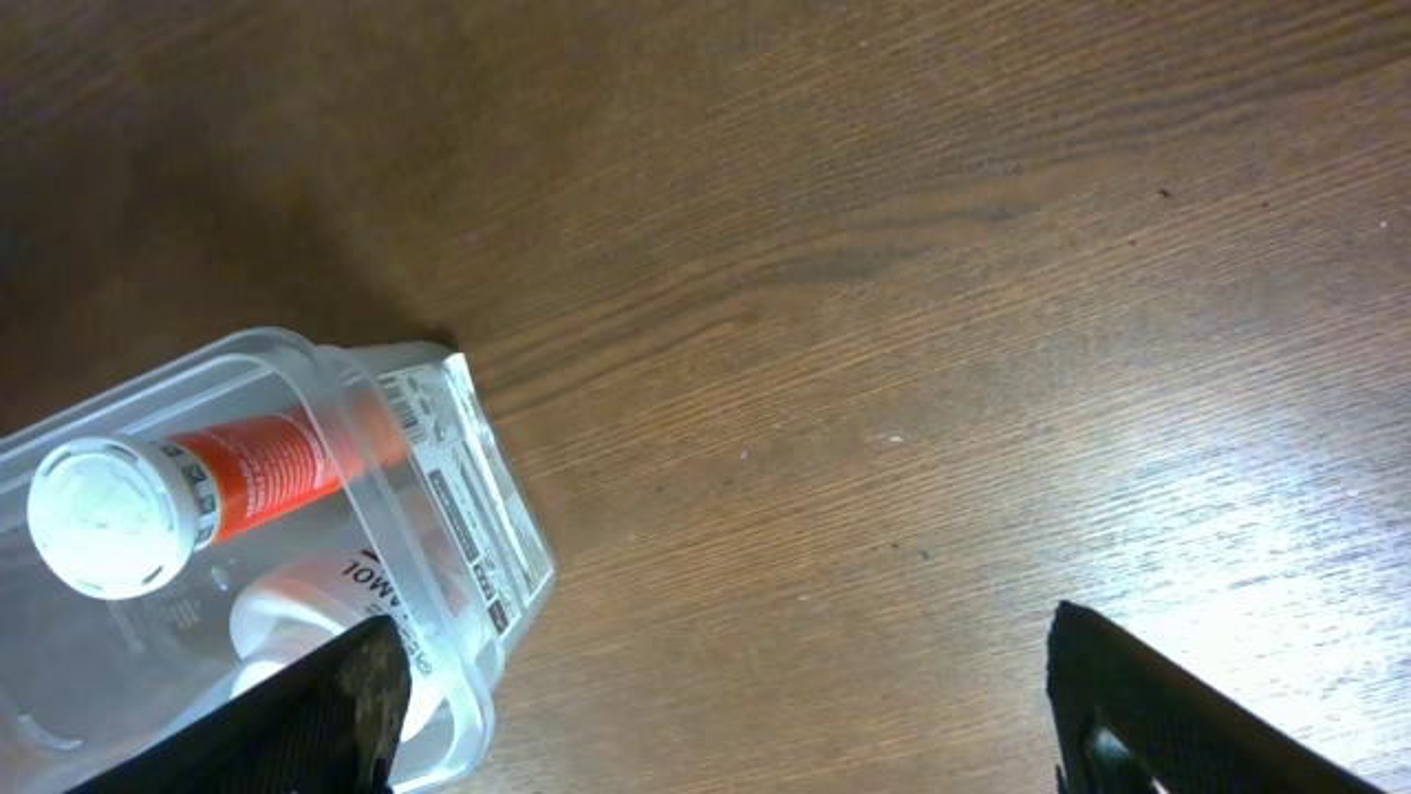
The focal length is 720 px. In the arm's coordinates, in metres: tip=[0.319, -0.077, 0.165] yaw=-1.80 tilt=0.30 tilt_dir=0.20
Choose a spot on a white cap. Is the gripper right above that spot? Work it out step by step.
White cap: pixel (115, 519)
Spot straight below the gripper: (762, 416)
Error right in the picture ≈ -0.124 m
Error up in the picture ≈ 0.001 m
Picture right, in the arm's axes = (cos(yaw), sin(yaw)) = (cos(-1.80), sin(-1.80)) = (-0.227, -0.974)
Picture up, in the arm's axes = (-sin(yaw), cos(yaw)) = (0.974, -0.227)
Move = error right × picture right + error up × picture up = -0.124 × (-0.227, -0.974) + 0.001 × (0.974, -0.227) = (0.029, 0.121) m
Goal = tip + move = (0.319, -0.077) + (0.029, 0.121) = (0.348, 0.044) m
Distance to move = √(0.029² + 0.121²) = 0.124 m
Lined up (within 0.02 m)? 0.124 ≥ 0.02, so no
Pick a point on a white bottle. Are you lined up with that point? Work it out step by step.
White bottle: pixel (311, 598)
Spot straight below the gripper: (762, 416)
Error right in the picture ≈ -0.118 m
Error up in the picture ≈ -0.037 m
Picture right, in the arm's axes = (cos(yaw), sin(yaw)) = (cos(-1.80), sin(-1.80)) = (-0.227, -0.974)
Picture up, in the arm's axes = (-sin(yaw), cos(yaw)) = (0.974, -0.227)
Move = error right × picture right + error up × picture up = -0.118 × (-0.227, -0.974) + (-0.037) × (0.974, -0.227) = (-0.009, 0.123) m
Goal = tip + move = (0.319, -0.077) + (-0.009, 0.123) = (0.310, 0.046) m
Distance to move = √((-0.009)² + 0.123²) = 0.123 m
Lined up (within 0.02 m)? 0.123 ≥ 0.02, so no
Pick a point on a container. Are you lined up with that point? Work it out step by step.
Container: pixel (120, 664)
Spot straight below the gripper: (762, 416)
Error right in the picture ≈ -0.294 m
Error up in the picture ≈ -0.127 m
Picture right, in the arm's axes = (cos(yaw), sin(yaw)) = (cos(-1.80), sin(-1.80)) = (-0.227, -0.974)
Picture up, in the arm's axes = (-sin(yaw), cos(yaw)) = (0.974, -0.227)
Move = error right × picture right + error up × picture up = -0.294 × (-0.227, -0.974) + (-0.127) × (0.974, -0.227) = (-0.057, 0.315) m
Goal = tip + move = (0.319, -0.077) + (-0.057, 0.315) = (0.262, 0.238) m
Distance to move = √((-0.057)² + 0.315²) = 0.320 m
Lined up (within 0.02 m)? 0.320 ≥ 0.02, so no
